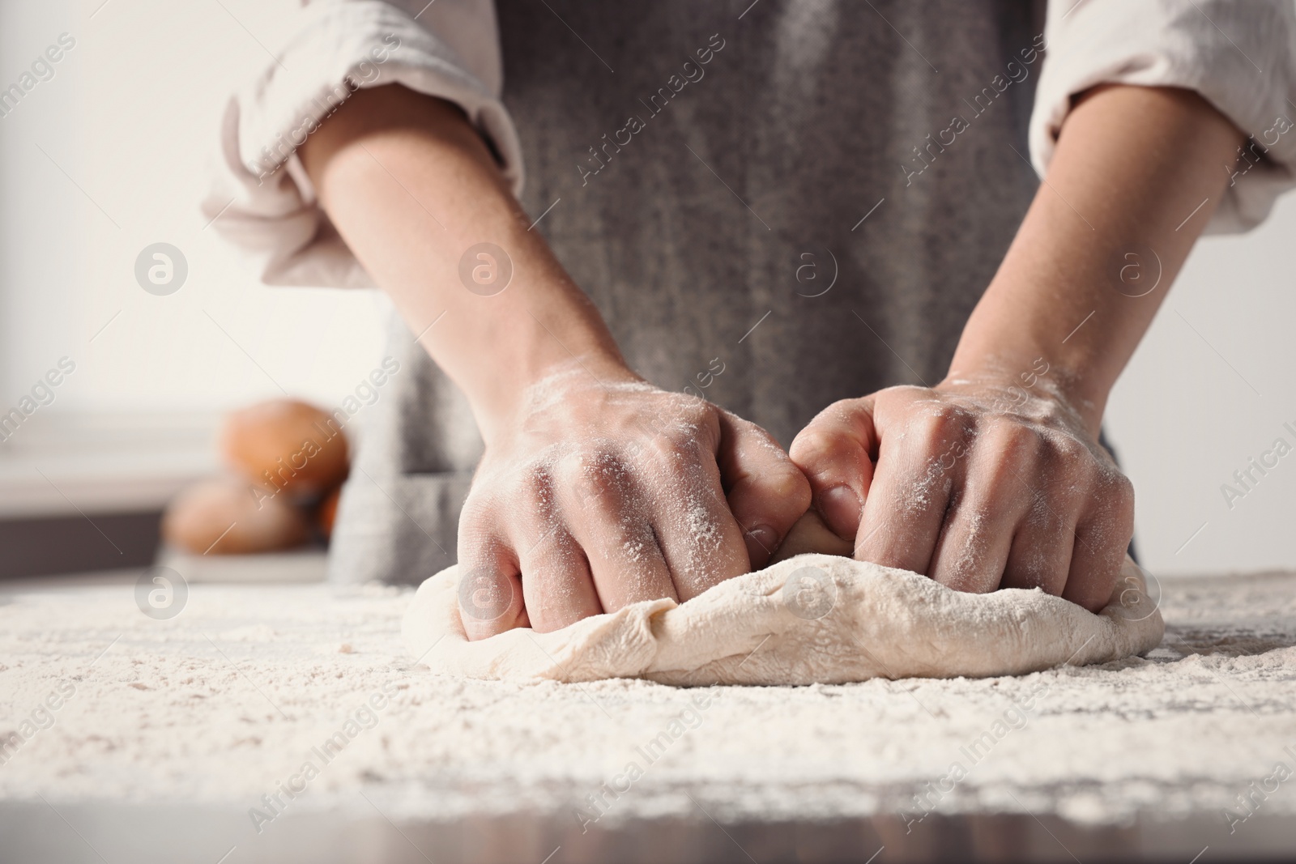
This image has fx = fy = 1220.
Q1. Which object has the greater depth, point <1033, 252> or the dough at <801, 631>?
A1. Between point <1033, 252> and the dough at <801, 631>, the one lying at greater depth is point <1033, 252>.

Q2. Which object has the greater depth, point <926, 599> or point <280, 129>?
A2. Between point <926, 599> and point <280, 129>, the one lying at greater depth is point <280, 129>.

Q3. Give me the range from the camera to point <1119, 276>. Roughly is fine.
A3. The estimated depth of point <1119, 276> from the camera is 43 cm.

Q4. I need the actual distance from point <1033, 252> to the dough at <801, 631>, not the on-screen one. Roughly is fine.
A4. In the real scene, point <1033, 252> and the dough at <801, 631> are separated by 17 cm, point to point.

